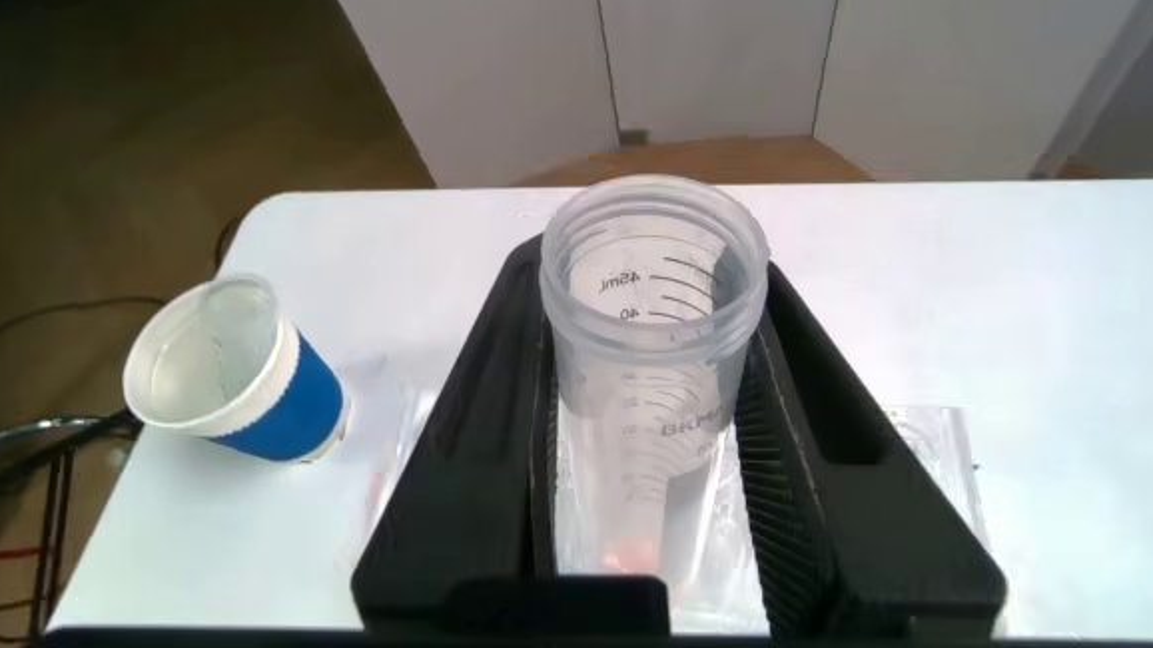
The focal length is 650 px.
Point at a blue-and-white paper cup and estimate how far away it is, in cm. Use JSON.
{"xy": [232, 381], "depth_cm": 30.4}
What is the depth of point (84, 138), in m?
1.86
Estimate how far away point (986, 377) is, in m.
0.32
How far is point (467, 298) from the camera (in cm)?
40.2
